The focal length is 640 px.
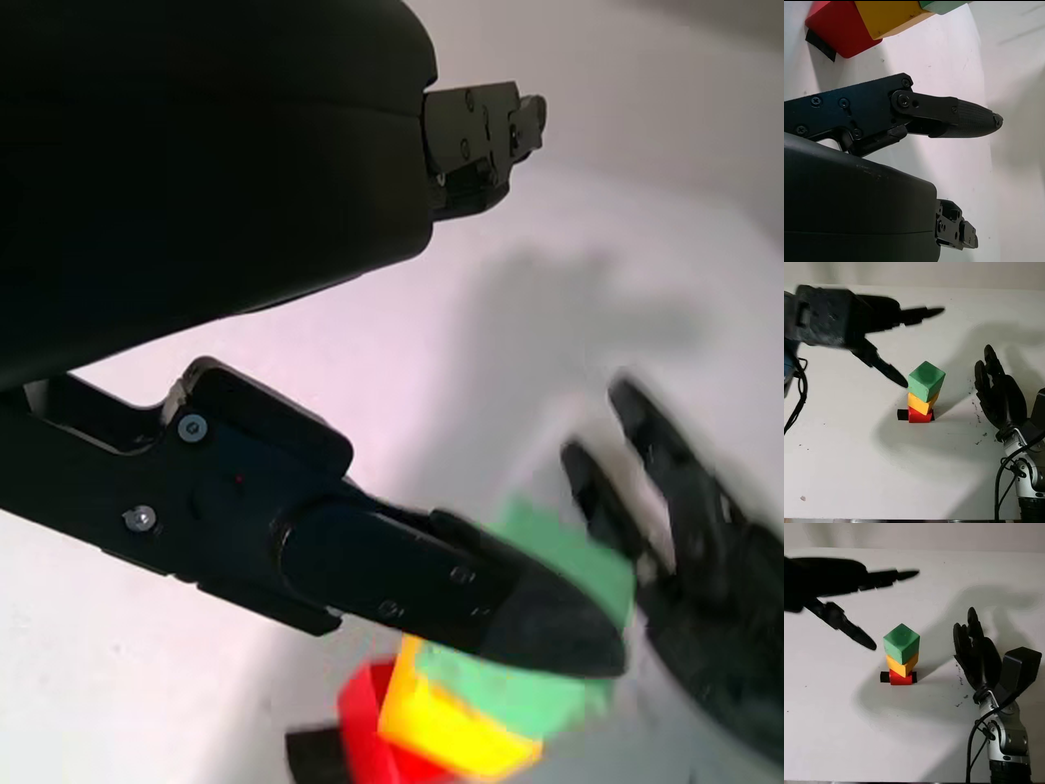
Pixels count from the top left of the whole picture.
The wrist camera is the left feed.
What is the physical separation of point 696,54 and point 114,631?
0.661m

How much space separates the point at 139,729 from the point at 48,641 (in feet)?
0.179

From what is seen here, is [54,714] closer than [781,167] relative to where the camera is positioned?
Yes

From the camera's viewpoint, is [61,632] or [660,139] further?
[660,139]

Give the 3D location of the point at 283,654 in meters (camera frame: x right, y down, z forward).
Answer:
(-0.050, 0.121, 0.293)

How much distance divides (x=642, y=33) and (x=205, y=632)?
596 millimetres

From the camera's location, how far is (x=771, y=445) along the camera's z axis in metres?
0.522

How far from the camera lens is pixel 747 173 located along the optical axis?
68.5 centimetres

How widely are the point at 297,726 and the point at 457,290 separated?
0.330m

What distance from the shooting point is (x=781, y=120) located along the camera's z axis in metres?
0.655

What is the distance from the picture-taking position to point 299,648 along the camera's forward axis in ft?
0.976

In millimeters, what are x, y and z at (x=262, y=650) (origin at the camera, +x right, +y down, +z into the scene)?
(-60, 119, 292)

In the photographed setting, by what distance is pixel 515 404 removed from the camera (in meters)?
0.444

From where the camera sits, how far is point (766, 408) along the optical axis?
21.68 inches

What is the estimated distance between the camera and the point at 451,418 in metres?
0.418

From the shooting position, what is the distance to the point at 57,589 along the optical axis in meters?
0.281

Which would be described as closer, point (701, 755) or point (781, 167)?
point (701, 755)

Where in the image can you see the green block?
(589, 560)
